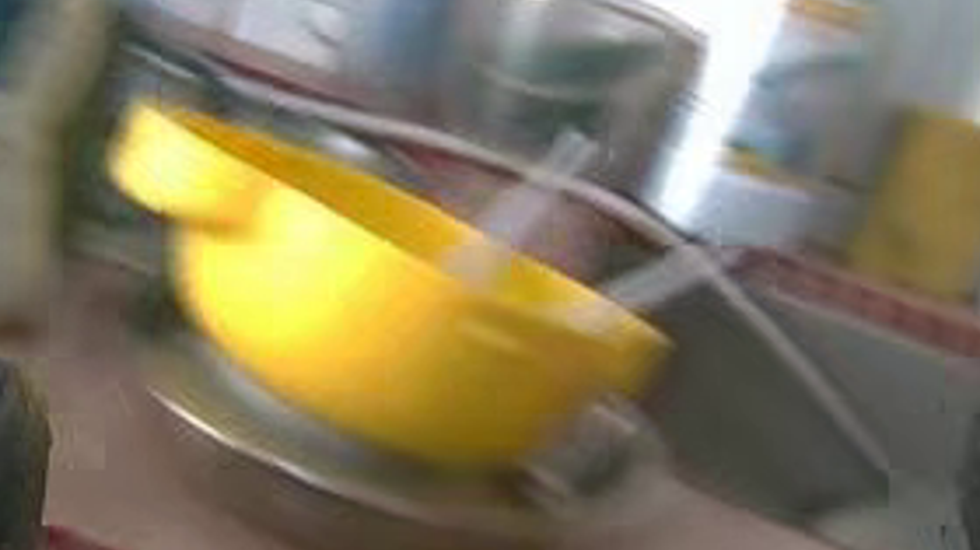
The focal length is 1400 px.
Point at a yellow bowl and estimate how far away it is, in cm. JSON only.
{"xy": [309, 271], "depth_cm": 31.1}
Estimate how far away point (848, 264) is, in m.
0.769
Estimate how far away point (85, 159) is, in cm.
35.6
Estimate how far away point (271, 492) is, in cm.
32.2
